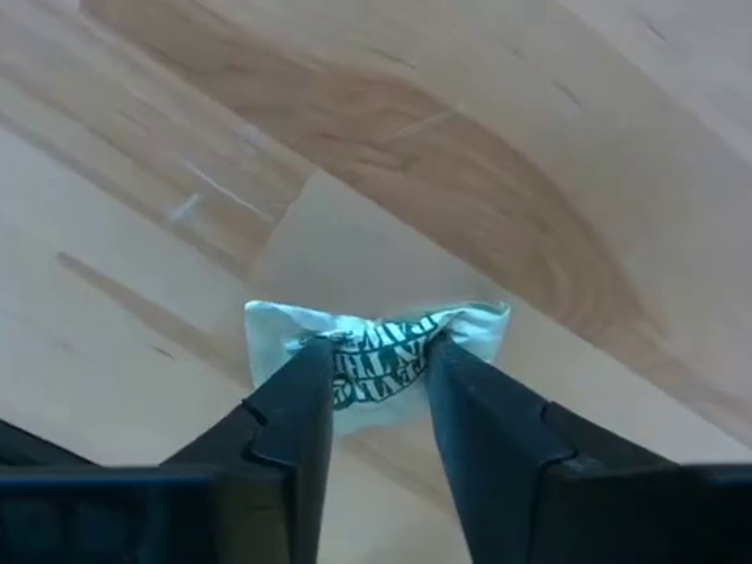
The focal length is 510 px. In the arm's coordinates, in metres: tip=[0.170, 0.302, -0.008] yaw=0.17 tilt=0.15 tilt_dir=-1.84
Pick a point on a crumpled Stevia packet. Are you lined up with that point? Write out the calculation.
Crumpled Stevia packet: pixel (378, 339)
Going straight down, the gripper lands at: (393, 367)
Offset right in the image ~ -0.004 m
Offset up in the image ~ 0.008 m
Image right, in the arm's axes = (cos(yaw), sin(yaw)) = (cos(0.17), sin(0.17)) = (0.986, 0.169)
Image up, in the arm's axes = (-sin(yaw), cos(yaw)) = (-0.169, 0.986)
Move = offset right * image right + offset up * image up = -0.004 * (0.986, 0.169) + 0.008 * (-0.169, 0.986) = (-0.005, 0.007) m
Target = tip + move = (0.170, 0.302) + (-0.005, 0.007) = (0.165, 0.309) m
Distance to move = sqrt((-0.005)**2 + 0.007**2) = 0.009 m
Lined up (within 0.02 m)? 0.009 < 0.02, so yes
